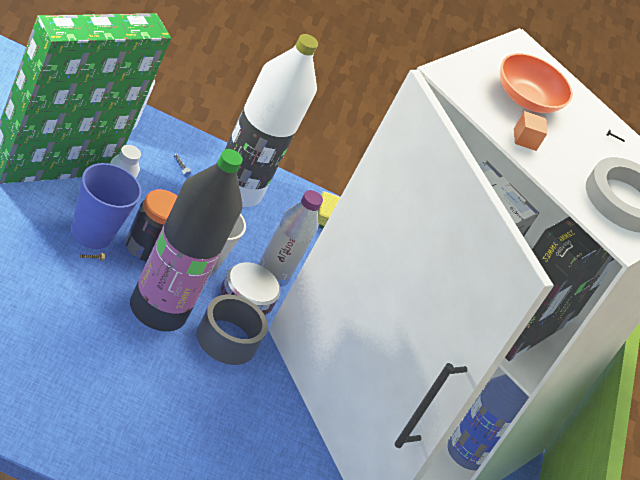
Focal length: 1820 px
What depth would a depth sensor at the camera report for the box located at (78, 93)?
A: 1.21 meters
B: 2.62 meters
B: 2.62 meters
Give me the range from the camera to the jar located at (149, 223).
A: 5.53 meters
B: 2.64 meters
B: 2.64 meters
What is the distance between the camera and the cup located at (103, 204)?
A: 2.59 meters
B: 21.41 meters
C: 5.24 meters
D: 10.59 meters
A: 2.59 meters
